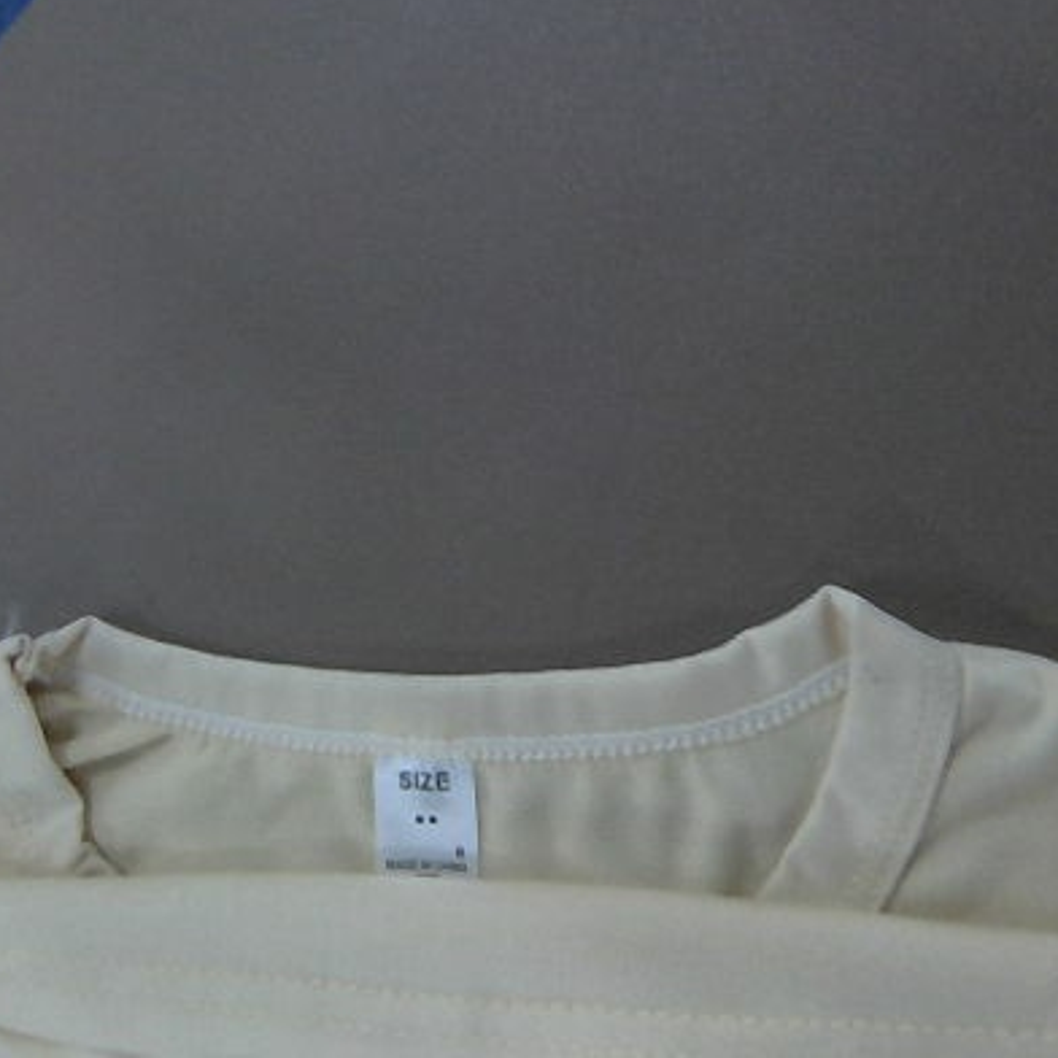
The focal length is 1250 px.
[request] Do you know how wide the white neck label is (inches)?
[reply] About 0.8 inches.
